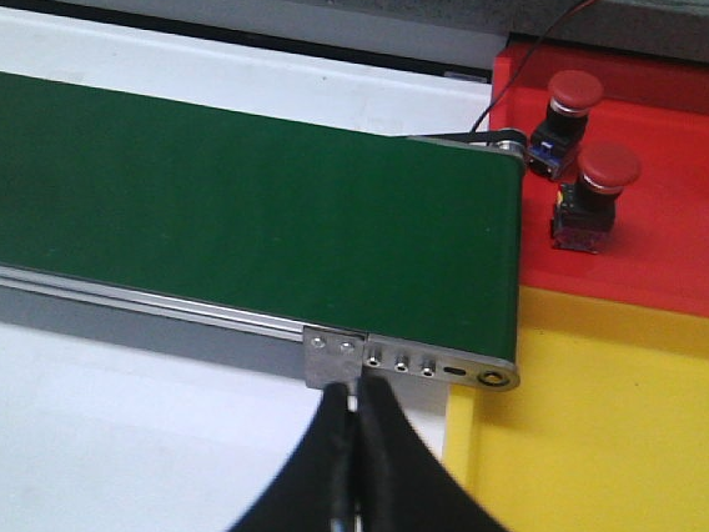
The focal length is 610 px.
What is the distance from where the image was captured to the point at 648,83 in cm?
52.3

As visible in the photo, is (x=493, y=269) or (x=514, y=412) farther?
(x=514, y=412)

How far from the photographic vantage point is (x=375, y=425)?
9.4 cm

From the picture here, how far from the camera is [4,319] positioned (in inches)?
15.52

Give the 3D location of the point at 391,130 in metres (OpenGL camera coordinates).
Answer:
(0.031, 0.113, -0.513)

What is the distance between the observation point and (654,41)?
487mm

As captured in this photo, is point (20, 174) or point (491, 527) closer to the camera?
point (491, 527)

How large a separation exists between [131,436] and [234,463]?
6.2 centimetres

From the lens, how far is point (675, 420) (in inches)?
14.59

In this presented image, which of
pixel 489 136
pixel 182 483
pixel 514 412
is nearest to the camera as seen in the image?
pixel 182 483

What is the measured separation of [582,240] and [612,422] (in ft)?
0.416

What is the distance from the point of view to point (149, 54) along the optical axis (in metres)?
0.557

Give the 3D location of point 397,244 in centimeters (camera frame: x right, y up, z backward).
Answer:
(2.5, 1.3, -35.4)

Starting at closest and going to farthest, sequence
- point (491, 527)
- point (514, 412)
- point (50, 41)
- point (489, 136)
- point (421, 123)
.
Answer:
point (491, 527), point (514, 412), point (489, 136), point (421, 123), point (50, 41)

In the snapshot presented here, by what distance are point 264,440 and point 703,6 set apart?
445mm

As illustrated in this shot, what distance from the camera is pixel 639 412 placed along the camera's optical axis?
372 millimetres

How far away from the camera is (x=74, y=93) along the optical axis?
417 millimetres

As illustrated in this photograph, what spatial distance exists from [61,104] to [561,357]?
1.198 ft

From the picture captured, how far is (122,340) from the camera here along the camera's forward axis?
0.389m

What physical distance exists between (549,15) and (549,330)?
0.835 feet

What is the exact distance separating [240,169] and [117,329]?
0.423ft

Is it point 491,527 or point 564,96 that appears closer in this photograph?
point 491,527

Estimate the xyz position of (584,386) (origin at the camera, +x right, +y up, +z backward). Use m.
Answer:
(0.141, -0.074, -0.381)
